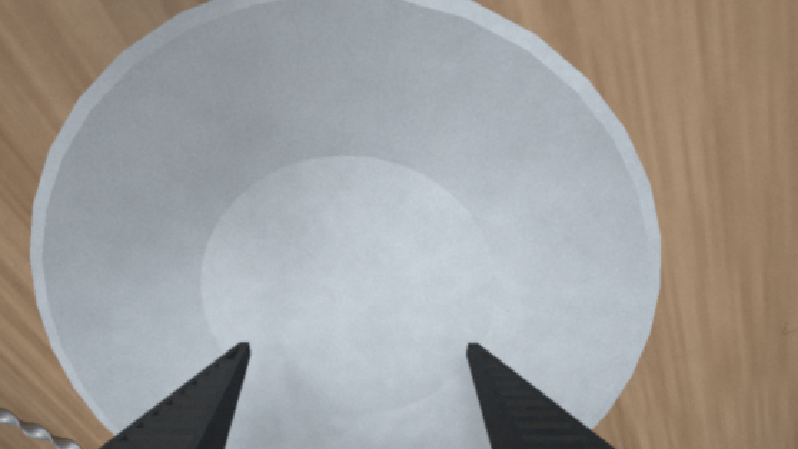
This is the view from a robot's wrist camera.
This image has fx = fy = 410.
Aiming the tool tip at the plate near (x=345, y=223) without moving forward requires 0 cm to the left and 3 cm up.
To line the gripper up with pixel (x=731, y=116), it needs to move 10 cm to the right.
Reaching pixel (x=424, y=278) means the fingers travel 2 cm to the right, 2 cm up and 1 cm forward.
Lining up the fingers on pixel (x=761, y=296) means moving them 13 cm to the right and 1 cm up.
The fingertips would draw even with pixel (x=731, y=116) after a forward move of 2 cm.
